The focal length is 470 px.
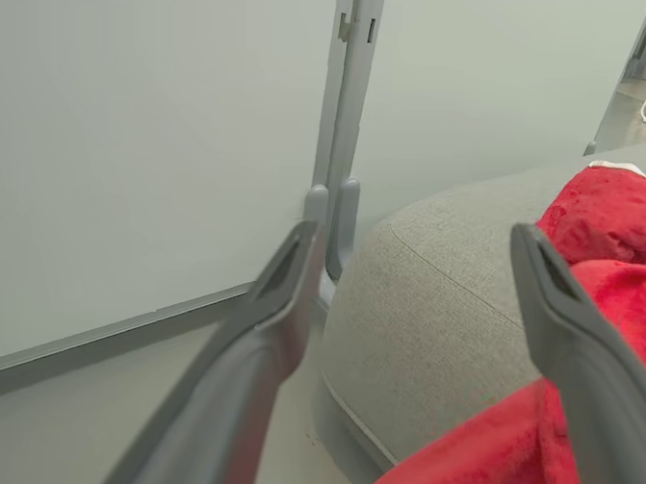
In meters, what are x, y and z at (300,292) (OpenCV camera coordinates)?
(-0.003, 0.009, 0.086)

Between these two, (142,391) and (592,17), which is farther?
(592,17)

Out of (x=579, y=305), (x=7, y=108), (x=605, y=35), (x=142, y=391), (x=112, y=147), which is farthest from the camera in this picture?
(x=605, y=35)

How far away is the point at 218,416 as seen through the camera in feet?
0.23

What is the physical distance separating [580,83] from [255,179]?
899 mm

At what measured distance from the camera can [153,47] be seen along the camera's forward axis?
0.52m

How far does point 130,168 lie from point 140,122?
5.7 centimetres

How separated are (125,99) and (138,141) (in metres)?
0.05

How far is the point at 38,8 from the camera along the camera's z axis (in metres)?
0.45

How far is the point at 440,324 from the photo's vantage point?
425 millimetres

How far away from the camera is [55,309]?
62.2 centimetres

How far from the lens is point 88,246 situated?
1.978 feet

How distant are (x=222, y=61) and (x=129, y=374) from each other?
1.458 feet

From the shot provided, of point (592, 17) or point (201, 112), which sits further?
point (592, 17)

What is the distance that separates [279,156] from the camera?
2.266ft

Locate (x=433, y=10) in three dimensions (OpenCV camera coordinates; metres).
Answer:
(0.176, -0.371, 0.708)

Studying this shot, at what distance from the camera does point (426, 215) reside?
0.51 m

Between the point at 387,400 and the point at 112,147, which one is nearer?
the point at 387,400

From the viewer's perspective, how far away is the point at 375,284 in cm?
48.7

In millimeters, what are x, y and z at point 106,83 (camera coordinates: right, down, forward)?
(-221, -166, 516)

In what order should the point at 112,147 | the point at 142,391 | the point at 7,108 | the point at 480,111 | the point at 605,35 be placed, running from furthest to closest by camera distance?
the point at 605,35, the point at 480,111, the point at 142,391, the point at 112,147, the point at 7,108

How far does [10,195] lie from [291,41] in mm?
355

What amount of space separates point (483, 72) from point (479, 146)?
0.17m
